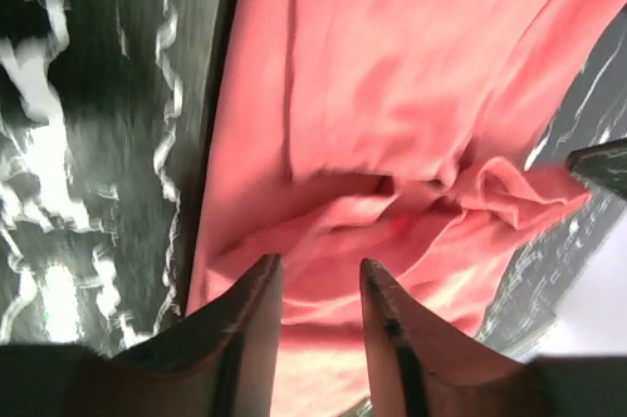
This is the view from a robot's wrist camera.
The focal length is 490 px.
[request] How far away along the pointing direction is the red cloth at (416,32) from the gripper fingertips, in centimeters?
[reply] 9.1cm more.
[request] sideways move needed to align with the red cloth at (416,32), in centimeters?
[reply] 3.6cm to the right, more or less.
